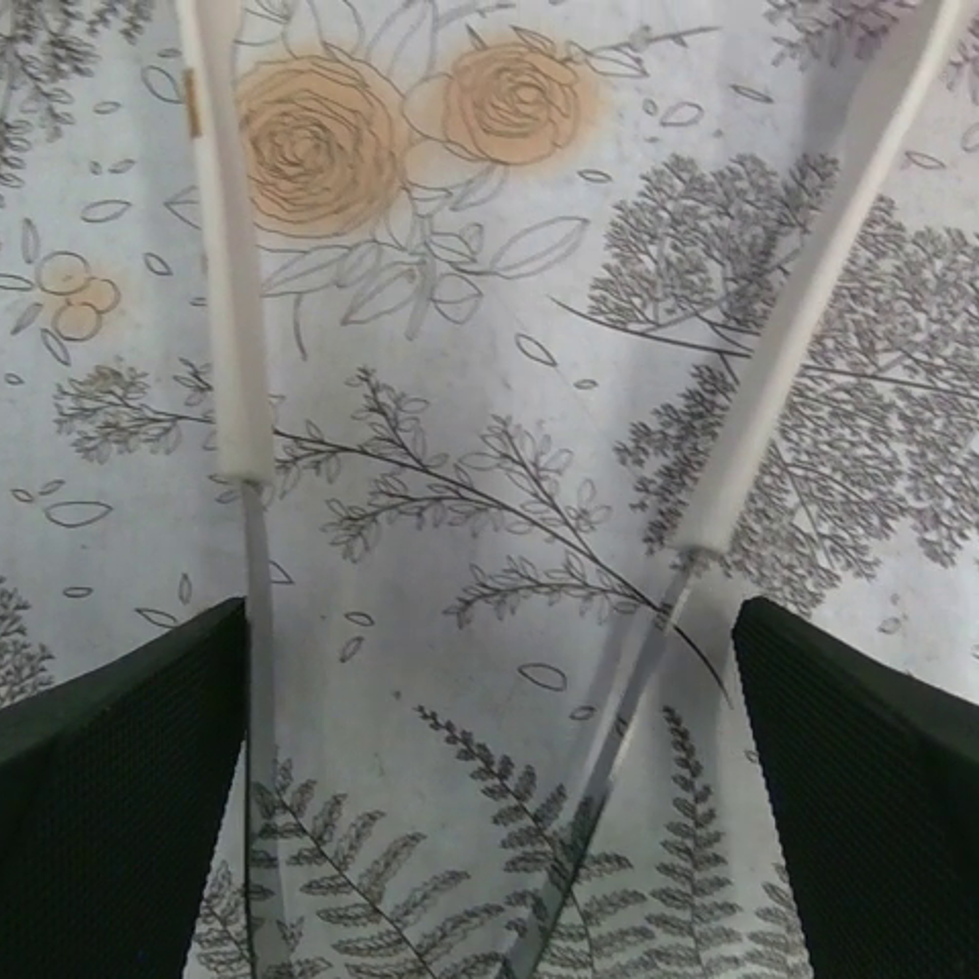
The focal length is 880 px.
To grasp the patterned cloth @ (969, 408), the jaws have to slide right.
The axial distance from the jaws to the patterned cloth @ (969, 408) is 1.5 inches.
